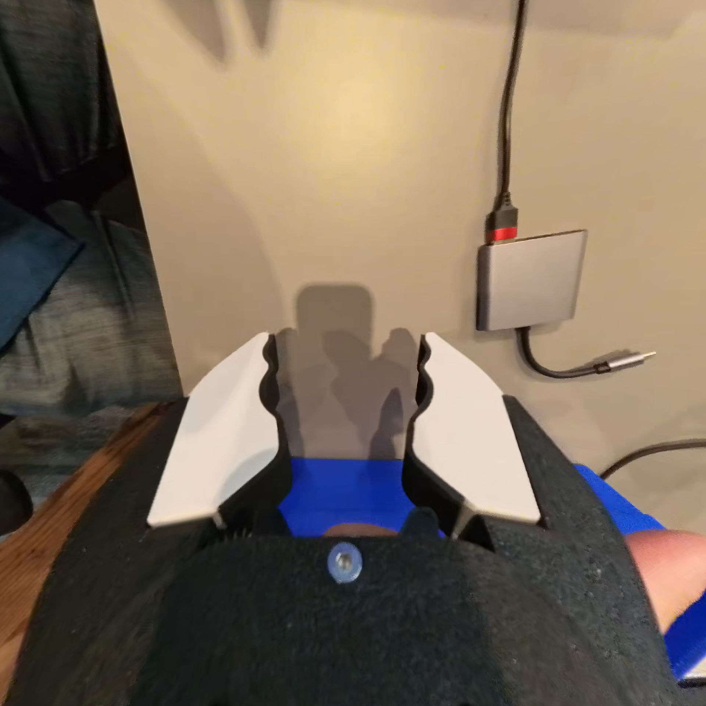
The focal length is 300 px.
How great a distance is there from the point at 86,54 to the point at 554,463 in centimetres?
44.0

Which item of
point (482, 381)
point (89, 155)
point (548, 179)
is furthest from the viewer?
point (89, 155)

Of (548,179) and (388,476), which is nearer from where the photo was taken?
(548,179)

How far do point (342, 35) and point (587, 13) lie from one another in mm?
113

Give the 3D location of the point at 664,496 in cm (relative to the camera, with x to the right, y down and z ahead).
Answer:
(27.9, 12.8, 26.5)

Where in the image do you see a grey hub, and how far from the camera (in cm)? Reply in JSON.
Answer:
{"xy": [531, 281], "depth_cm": 17.5}

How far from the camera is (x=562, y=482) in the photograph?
66 mm

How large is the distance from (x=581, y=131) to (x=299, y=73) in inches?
5.76

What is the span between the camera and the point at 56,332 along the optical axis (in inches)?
12.20

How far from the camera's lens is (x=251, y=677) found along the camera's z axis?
3.9cm

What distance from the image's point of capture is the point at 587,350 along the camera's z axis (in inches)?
8.07

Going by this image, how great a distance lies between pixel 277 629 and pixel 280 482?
33 millimetres

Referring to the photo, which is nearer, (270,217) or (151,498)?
(151,498)

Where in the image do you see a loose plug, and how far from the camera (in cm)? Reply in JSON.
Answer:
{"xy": [619, 361], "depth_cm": 19.5}

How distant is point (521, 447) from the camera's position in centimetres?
7.4

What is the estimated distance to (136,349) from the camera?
337 mm

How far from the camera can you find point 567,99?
14.8 centimetres

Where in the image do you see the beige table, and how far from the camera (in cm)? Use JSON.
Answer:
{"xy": [343, 153], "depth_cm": 15.5}

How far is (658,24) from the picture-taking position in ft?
0.45

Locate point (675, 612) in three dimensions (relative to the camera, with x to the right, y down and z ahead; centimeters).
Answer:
(8.1, 6.5, 7.4)
